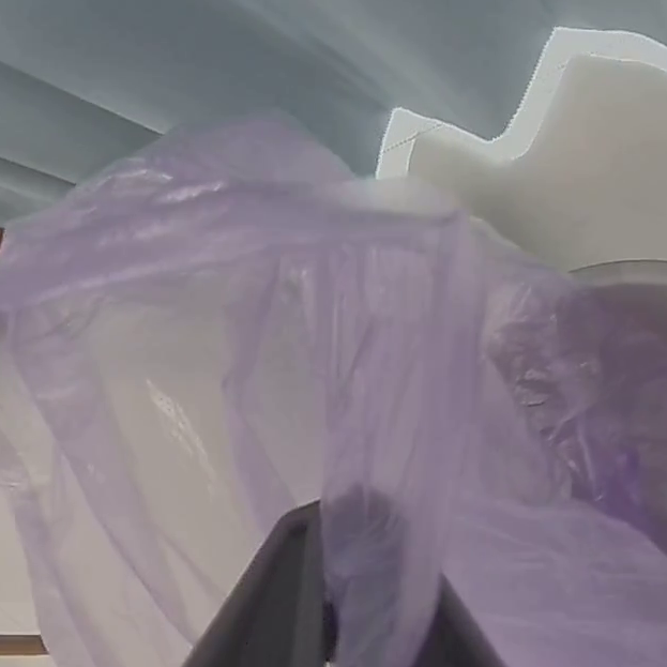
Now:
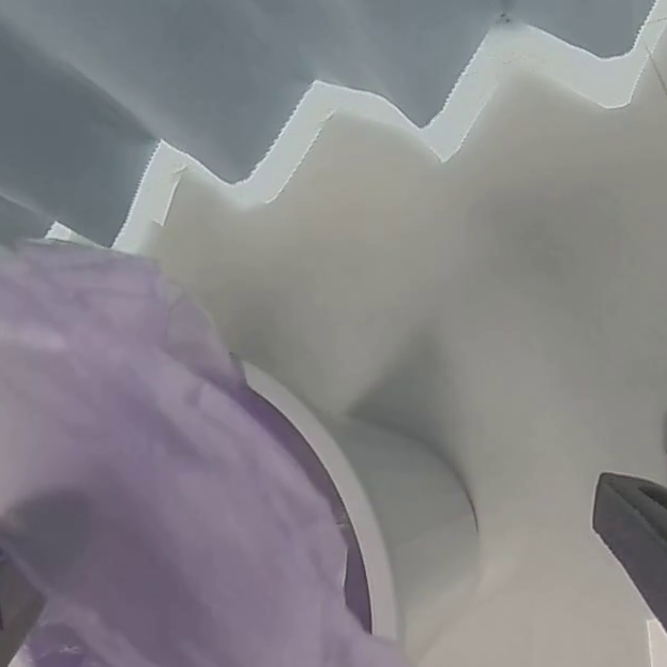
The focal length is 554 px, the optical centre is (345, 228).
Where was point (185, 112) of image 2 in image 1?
[447, 66]
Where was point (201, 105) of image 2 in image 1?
[463, 57]
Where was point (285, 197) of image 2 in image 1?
[538, 148]
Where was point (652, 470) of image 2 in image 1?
out of view
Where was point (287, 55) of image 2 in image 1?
[532, 1]
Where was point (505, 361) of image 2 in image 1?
out of view
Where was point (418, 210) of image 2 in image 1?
out of view
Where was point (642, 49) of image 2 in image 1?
out of view
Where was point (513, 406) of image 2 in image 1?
out of view
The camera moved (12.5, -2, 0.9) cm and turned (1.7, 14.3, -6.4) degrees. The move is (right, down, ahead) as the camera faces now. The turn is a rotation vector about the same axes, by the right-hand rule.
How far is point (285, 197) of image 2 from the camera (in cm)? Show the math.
In image 1: (538, 148)
Lens distortion: too large to triangulate
Depth ≈ 55.1 cm
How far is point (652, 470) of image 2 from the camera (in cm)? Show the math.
In image 1: out of view, so can't triangulate
Depth ≈ 33.0 cm
